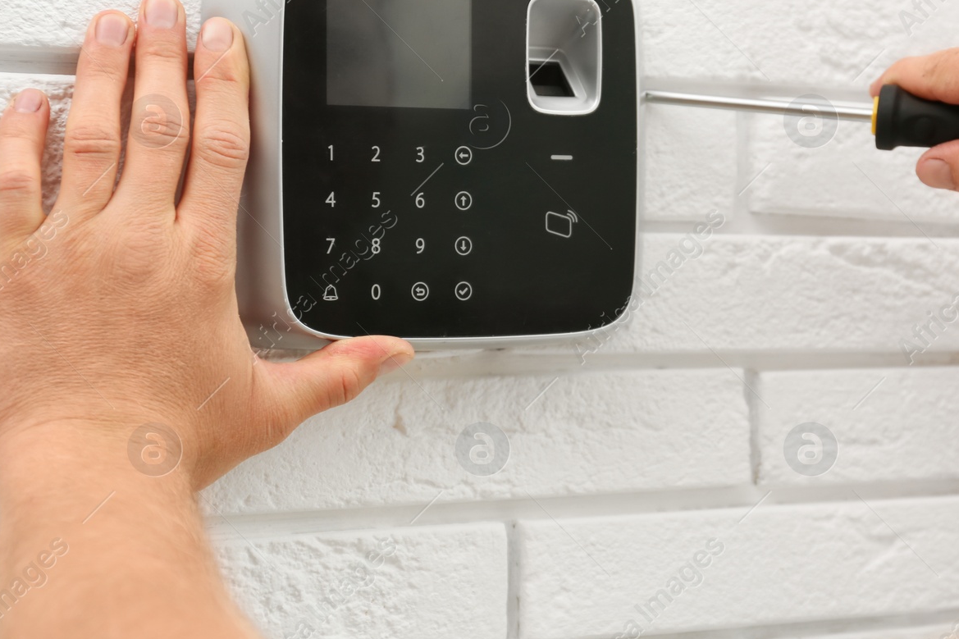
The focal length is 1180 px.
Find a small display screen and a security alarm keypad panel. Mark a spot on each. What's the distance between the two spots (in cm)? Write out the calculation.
Small display screen: pixel (398, 47), depth ≈ 42.0 cm
Security alarm keypad panel: pixel (450, 145), depth ≈ 42.7 cm
Difference in the image plane ≈ 3.9 cm
Depth difference = 42.7 − 42.0 = 0.7 cm
Straight-line distance = √(difference in the image plane² + depth difference²) = √(3.9² + 0.7²) = 4.0 cm
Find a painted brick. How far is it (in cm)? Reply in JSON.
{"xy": [535, 428], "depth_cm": 46.9}
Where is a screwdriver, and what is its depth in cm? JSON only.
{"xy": [885, 115], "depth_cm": 43.6}
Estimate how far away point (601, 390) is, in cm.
47.6
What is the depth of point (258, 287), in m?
0.42
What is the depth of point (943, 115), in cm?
43.7
